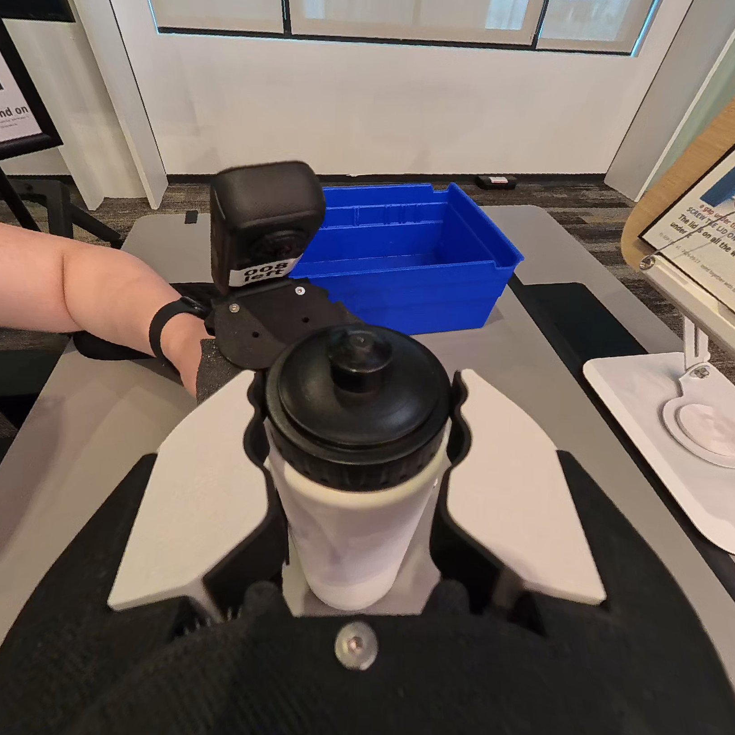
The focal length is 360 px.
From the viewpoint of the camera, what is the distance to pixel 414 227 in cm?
55.4

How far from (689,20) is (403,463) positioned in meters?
3.75

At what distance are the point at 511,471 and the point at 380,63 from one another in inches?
116.49

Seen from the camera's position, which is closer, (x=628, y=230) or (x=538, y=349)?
(x=628, y=230)

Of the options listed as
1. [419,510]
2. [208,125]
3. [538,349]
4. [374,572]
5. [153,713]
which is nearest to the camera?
[153,713]

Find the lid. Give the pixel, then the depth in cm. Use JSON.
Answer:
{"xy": [355, 423], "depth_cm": 11.2}

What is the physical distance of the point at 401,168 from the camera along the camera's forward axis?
2.79 meters

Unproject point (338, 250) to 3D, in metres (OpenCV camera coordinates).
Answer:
(-0.045, -0.172, 0.553)

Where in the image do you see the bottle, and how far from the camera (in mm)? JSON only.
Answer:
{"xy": [351, 531], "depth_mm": 133}

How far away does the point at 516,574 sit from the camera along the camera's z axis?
0.200ft

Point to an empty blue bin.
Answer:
(402, 259)

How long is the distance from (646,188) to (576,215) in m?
0.81

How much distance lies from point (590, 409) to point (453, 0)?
290.7 cm

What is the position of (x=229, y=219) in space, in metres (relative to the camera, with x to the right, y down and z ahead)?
(-0.053, -0.055, 0.141)

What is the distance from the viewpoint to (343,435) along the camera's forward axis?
10.9 cm

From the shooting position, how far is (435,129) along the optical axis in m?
2.66

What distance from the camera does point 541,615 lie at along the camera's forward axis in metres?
0.06

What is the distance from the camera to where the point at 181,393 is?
37.7 centimetres

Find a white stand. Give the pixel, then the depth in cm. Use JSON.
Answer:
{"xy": [701, 451], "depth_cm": 34.9}

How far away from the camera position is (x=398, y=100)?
251.4cm

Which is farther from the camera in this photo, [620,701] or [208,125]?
[208,125]
